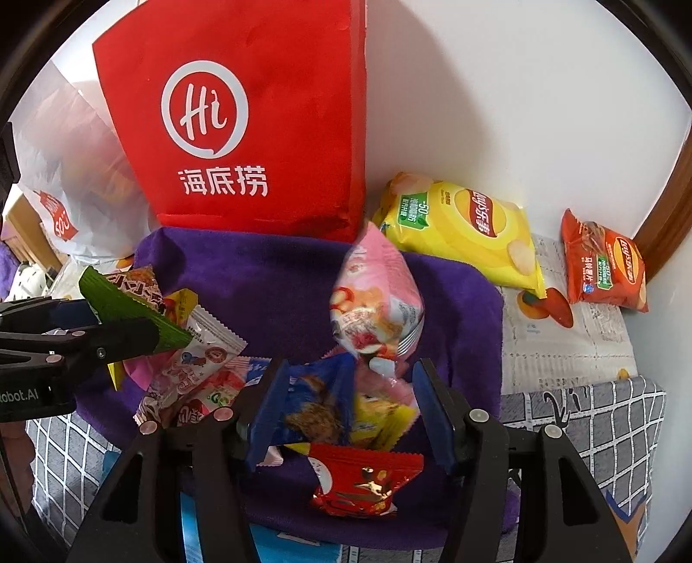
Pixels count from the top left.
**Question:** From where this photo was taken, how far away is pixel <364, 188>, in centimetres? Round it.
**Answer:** 27cm

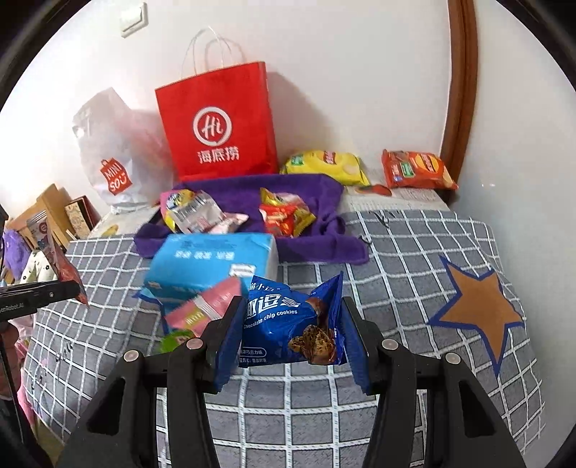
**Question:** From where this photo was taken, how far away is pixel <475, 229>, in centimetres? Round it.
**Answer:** 33cm

